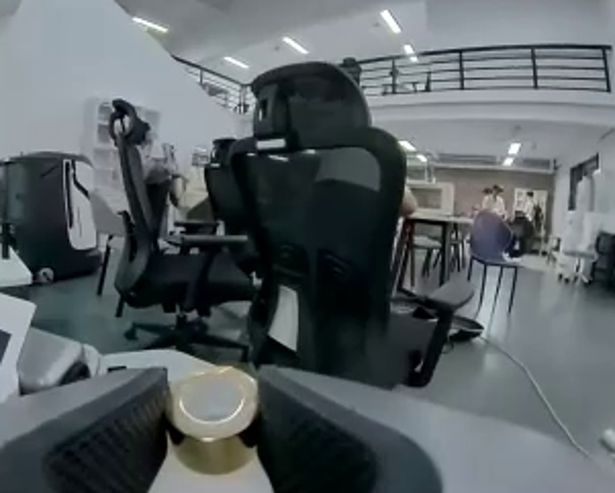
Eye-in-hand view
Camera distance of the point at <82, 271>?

6.9 feet

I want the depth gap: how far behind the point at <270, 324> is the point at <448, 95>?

13.1 feet

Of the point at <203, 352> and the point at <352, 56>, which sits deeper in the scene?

the point at <352, 56>

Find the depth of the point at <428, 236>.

10.4 feet

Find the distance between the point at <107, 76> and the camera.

9.1 feet

